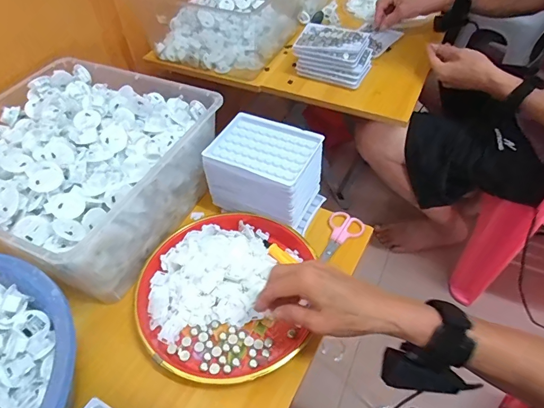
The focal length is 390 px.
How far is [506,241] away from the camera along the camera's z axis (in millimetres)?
942

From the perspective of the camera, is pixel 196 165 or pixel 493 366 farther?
pixel 196 165

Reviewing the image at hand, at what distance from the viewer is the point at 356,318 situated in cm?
34.7

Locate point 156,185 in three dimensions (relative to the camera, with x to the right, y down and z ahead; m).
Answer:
(-0.139, -0.022, 0.473)

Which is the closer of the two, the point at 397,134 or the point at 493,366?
the point at 493,366

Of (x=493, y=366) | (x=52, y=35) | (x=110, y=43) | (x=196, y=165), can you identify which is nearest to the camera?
(x=493, y=366)

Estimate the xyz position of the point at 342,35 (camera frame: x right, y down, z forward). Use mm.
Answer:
(136, -325, 760)

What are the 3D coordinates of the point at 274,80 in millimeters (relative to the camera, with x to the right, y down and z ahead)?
(6, -251, 800)

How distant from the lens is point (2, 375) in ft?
1.276

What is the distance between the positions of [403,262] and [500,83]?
55.2cm

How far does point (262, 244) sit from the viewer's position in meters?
0.514

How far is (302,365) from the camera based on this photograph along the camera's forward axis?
0.433m

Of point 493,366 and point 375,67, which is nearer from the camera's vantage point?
point 493,366

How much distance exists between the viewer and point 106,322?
490 millimetres

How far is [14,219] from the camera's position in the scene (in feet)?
1.406

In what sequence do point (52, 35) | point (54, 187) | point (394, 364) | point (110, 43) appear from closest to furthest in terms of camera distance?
point (394, 364) → point (54, 187) → point (52, 35) → point (110, 43)

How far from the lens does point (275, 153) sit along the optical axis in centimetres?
50.2

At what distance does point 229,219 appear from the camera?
54.5cm

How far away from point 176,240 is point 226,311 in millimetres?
118

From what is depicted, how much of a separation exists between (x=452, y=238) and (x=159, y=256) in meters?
0.846

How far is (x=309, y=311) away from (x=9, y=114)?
48.9cm

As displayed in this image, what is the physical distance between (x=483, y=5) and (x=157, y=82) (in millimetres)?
785

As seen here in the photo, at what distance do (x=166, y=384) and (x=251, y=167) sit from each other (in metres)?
0.262
